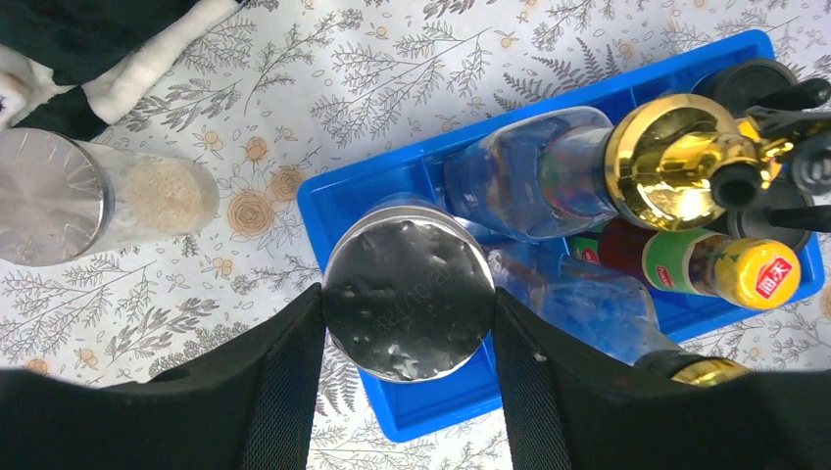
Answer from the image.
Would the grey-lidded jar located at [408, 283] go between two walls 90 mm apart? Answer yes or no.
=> Yes
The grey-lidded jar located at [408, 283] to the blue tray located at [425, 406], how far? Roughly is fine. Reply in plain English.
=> Around 221 mm.
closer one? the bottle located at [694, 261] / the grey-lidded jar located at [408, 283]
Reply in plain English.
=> The grey-lidded jar, it seems.
